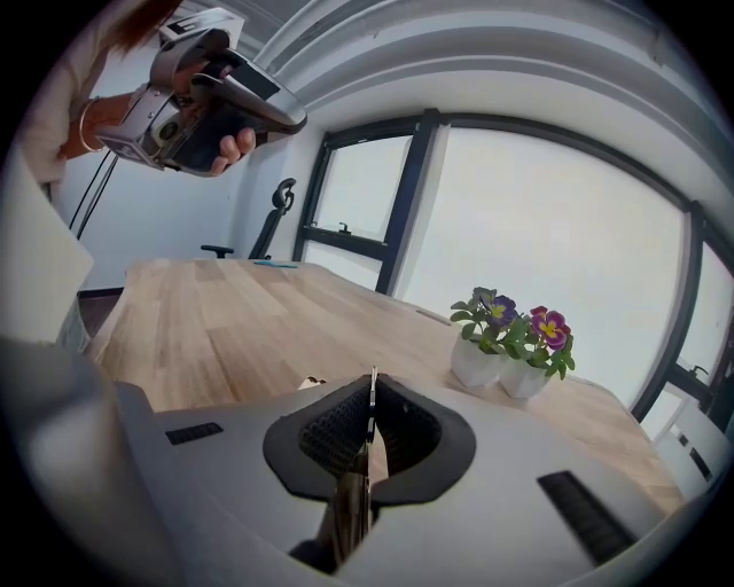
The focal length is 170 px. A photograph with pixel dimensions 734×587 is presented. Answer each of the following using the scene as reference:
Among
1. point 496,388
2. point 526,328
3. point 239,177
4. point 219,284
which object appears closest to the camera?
point 526,328

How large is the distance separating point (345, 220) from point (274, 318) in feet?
3.419

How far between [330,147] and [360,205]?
662 mm

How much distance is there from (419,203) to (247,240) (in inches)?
64.49

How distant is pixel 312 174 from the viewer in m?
1.230

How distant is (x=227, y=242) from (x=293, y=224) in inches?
33.91

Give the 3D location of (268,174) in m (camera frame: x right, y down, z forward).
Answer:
(-0.914, -1.033, 1.226)

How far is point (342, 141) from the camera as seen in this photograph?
1.086 metres

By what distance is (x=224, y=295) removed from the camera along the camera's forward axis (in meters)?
0.299

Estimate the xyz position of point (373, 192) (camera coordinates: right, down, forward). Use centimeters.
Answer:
(0.7, -63.5, 101.6)

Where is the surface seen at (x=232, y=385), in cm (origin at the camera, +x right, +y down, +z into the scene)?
(-14.3, 9.7, 13.5)

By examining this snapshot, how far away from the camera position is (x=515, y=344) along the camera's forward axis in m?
0.176

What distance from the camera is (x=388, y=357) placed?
26.8 cm

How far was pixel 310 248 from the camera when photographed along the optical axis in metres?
1.393

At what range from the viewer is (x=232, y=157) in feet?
0.355

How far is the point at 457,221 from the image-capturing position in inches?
31.46

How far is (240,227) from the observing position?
1461 millimetres

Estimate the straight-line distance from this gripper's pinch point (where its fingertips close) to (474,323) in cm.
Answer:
18.8

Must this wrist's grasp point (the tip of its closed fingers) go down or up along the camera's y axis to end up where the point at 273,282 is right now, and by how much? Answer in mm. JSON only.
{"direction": "up", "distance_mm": 78}

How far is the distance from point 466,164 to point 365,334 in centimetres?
99.8

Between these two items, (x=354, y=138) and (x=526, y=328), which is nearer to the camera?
(x=526, y=328)

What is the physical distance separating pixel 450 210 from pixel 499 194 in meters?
0.262

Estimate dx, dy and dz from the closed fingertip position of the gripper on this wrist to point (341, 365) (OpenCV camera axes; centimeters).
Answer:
(-3.5, 4.7, 11.5)

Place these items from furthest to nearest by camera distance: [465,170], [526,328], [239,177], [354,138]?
[239,177]
[354,138]
[465,170]
[526,328]

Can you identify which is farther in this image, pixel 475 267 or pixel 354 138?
pixel 354 138

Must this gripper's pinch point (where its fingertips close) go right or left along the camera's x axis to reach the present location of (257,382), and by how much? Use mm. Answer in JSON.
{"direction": "left", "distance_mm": 115}
